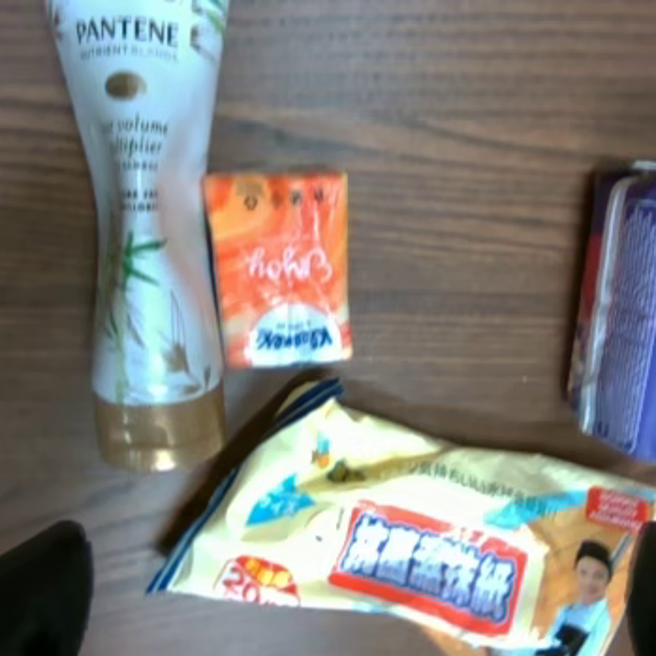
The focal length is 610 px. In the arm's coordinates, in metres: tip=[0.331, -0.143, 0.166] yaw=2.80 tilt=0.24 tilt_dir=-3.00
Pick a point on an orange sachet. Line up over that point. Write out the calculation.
Orange sachet: at (282, 267)
Going straight down, the gripper lands at: (264, 301)
Gap right in the picture ≈ 0.007 m
Gap up in the picture ≈ 0.013 m
Picture right, in the arm's axes = (cos(yaw), sin(yaw)) = (cos(2.80), sin(2.80)) = (-0.942, 0.335)
Picture up, in the arm's axes = (-sin(yaw), cos(yaw)) = (-0.335, -0.942)
Move = gap right × picture right + gap up × picture up = 0.007 × (-0.942, 0.335) + 0.013 × (-0.335, -0.942) = (-0.011, -0.010) m
Target = tip + move = (0.331, -0.143) + (-0.011, -0.010) = (0.320, -0.153) m
Distance to move = √((-0.011)² + (-0.010)²) = 0.015 m
Lined up before the move (within 0.02 m)? 0.015 < 0.02, so yes
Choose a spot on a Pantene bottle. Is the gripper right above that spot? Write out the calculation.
Pantene bottle: at (145, 247)
Going straight down, the gripper lands at: (264, 301)
Gap right in the picture ≈ -0.037 m
Gap up in the picture ≈ 0.027 m
Picture right, in the arm's axes = (cos(yaw), sin(yaw)) = (cos(2.80), sin(2.80)) = (-0.942, 0.335)
Picture up, in the arm's axes = (-sin(yaw), cos(yaw)) = (-0.335, -0.942)
Move = gap right × picture right + gap up × picture up = -0.037 × (-0.942, 0.335) + 0.027 × (-0.335, -0.942) = (0.026, -0.038) m
Target = tip + move = (0.331, -0.143) + (0.026, -0.038) = (0.357, -0.181) m
Distance to move = √(0.026² + (-0.038)²) = 0.046 m
Lined up (within 0.02 m)? 0.046 ≥ 0.02, so no
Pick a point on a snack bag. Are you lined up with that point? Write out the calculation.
Snack bag: at (423, 536)
Going straight down, the gripper lands at: (264, 301)
Gap right in the picture ≈ 0.066 m
Gap up in the picture ≈ -0.110 m
Picture right, in the arm's axes = (cos(yaw), sin(yaw)) = (cos(2.80), sin(2.80)) = (-0.942, 0.335)
Picture up, in the arm's axes = (-sin(yaw), cos(yaw)) = (-0.335, -0.942)
Move = gap right × picture right + gap up × picture up = 0.066 × (-0.942, 0.335) + (-0.110) × (-0.335, -0.942) = (-0.025, 0.126) m
Target = tip + move = (0.331, -0.143) + (-0.025, 0.126) = (0.306, -0.017) m
Distance to move = √((-0.025)² + 0.126²) = 0.128 m
Lined up (within 0.02 m)? 0.128 ≥ 0.02, so no
